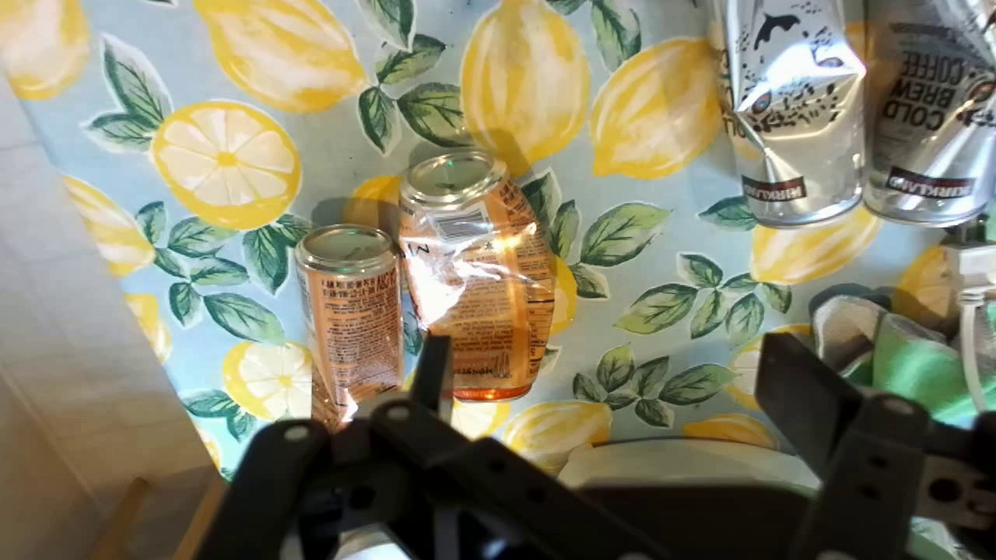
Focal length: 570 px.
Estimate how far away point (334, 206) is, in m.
0.336
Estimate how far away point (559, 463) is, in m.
0.436
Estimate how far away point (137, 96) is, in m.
0.303
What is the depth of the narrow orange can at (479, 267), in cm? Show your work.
Physical span ≈ 14.6 cm
Edge pixels: (452, 154), (510, 398)
Span in the image = √((510 - 452)² + (398 - 154)²) = 251 px
Depth = focal length · physical span / span in the image = 570 · 14.6 / 251 = 33.2 cm
